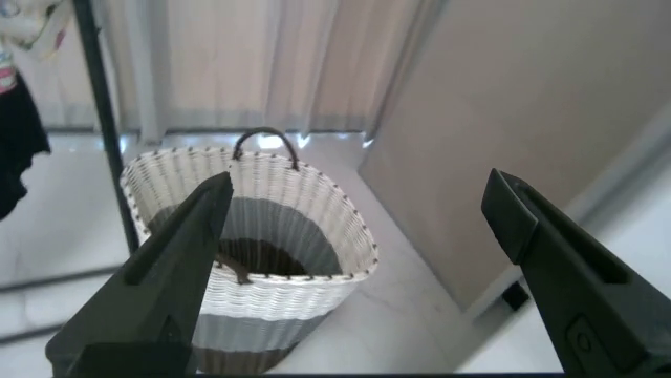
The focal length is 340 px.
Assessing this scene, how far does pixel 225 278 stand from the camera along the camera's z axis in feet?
1.804

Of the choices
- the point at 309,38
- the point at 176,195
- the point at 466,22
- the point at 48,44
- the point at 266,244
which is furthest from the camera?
the point at 309,38

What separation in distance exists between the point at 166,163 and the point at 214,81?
2.576ft

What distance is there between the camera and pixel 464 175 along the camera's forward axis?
1124 millimetres

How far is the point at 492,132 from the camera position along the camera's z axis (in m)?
1.042

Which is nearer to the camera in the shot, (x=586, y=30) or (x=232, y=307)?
(x=232, y=307)

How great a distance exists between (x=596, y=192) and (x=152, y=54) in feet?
4.661

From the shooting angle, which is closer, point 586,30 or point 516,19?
point 586,30

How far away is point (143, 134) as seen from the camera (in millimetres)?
1362

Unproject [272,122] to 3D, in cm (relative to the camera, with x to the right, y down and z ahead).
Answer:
(-28.6, -31.0, 159.5)

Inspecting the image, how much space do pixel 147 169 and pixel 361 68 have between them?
3.857 ft

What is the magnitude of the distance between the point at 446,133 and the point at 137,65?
1.104m

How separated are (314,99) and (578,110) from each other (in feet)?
3.398

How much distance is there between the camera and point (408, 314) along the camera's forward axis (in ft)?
3.545

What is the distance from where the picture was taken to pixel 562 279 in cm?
13.0

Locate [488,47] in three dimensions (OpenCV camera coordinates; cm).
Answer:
(47.6, -43.4, 104.5)

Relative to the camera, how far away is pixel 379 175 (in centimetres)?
148.1

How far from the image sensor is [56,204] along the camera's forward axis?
3.570 feet

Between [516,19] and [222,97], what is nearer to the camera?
[516,19]

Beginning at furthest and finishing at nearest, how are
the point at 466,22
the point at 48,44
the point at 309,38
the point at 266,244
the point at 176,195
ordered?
the point at 309,38 > the point at 466,22 > the point at 266,244 > the point at 176,195 > the point at 48,44

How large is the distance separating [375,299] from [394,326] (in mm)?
97

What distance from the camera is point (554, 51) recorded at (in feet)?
2.916

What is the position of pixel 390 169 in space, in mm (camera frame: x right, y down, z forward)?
(236, -80, 1418)
